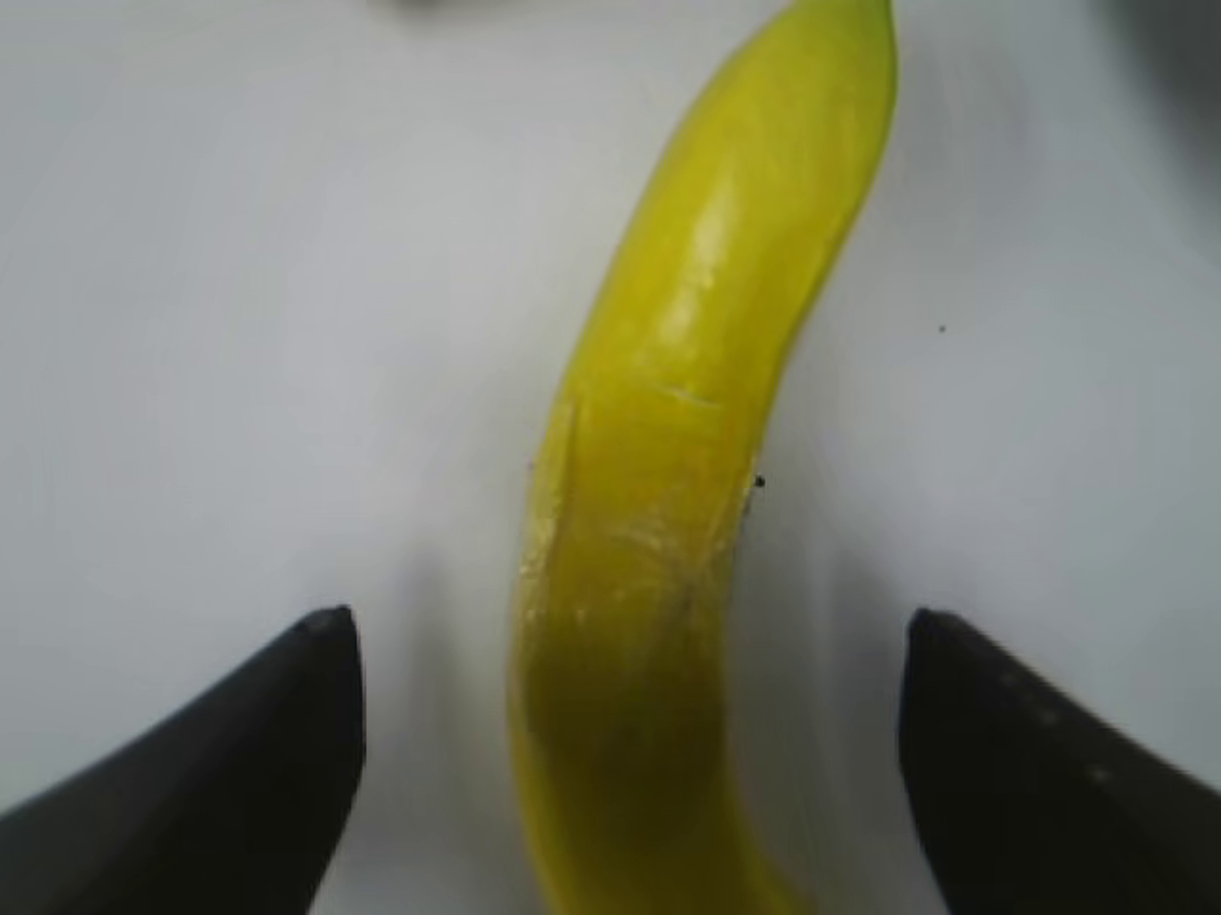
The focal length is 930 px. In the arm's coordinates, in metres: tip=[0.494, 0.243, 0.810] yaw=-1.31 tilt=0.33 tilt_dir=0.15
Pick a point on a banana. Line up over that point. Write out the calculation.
Banana: pixel (687, 498)
Going straight down, the gripper lands at: (626, 645)
Error right in the image ~ 0.009 m
Error up in the image ~ 0.022 m
Image right, in the arm's axes = (cos(yaw), sin(yaw)) = (cos(-1.31), sin(-1.31)) = (0.258, -0.966)
Image up, in the arm's axes = (-sin(yaw), cos(yaw)) = (0.966, 0.258)
Move = error right * image right + error up * image up = 0.009 * (0.258, -0.966) + 0.022 * (0.966, 0.258) = (0.024, -0.003) m
New position = tip + move = (0.494, 0.243) + (0.024, -0.003) = (0.518, 0.240) m
Distance to move = sqrt(0.024**2 + (-0.003)**2) = 0.024 m
Already lined up (within 0.02 m)? 0.024 >= 0.02, so no
